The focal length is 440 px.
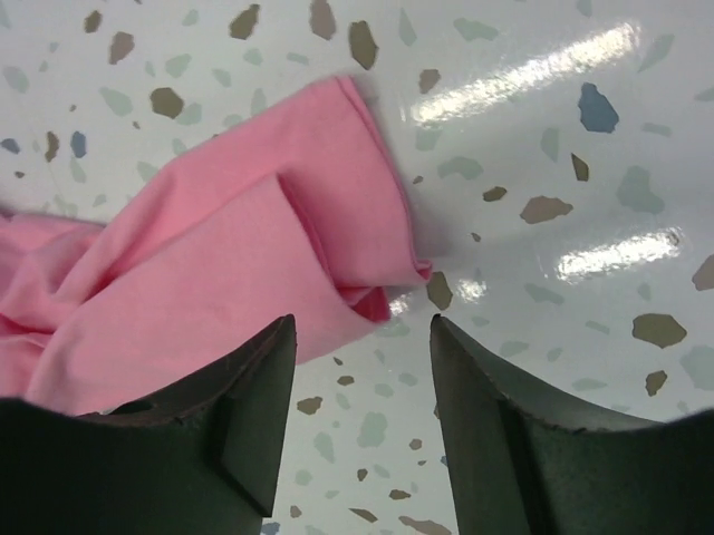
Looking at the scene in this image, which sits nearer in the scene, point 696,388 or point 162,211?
point 696,388

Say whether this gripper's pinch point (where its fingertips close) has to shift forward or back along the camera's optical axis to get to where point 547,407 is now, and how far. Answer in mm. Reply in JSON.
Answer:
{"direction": "back", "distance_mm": 76}

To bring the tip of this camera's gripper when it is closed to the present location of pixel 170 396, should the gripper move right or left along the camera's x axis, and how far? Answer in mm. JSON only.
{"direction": "left", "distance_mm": 35}

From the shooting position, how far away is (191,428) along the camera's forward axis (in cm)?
6.2

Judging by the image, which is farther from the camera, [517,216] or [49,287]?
[49,287]

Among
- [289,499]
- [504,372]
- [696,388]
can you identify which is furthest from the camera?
[289,499]

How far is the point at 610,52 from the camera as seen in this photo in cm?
16.8

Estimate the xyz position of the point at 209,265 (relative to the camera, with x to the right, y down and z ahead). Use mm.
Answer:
(-79, -4, 220)

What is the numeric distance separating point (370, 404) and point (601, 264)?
0.14m

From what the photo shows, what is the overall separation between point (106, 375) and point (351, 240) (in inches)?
7.15

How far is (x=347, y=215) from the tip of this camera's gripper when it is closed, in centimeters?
7.3

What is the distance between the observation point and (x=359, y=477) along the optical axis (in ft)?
0.88

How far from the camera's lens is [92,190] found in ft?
0.87

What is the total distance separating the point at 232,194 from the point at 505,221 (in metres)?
0.14

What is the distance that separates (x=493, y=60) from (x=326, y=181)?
0.294 ft

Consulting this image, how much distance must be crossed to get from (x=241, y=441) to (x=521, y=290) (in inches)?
6.15

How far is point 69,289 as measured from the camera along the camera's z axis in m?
0.24

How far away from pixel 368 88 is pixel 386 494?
0.749ft

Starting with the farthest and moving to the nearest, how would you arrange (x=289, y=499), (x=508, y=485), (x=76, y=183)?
(x=289, y=499) > (x=76, y=183) > (x=508, y=485)

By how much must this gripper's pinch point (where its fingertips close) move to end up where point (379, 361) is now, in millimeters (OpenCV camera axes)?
(9, 30, 90)

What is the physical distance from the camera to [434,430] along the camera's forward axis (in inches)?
9.52

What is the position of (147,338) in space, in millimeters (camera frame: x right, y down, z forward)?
(-120, 35, 239)

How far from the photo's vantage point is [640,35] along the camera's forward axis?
16.4cm

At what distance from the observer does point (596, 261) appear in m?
0.19

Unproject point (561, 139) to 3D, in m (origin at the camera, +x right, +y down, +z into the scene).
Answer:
(0.082, -0.056, 0.182)

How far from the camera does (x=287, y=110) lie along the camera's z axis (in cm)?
21.2

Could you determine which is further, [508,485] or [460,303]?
[460,303]
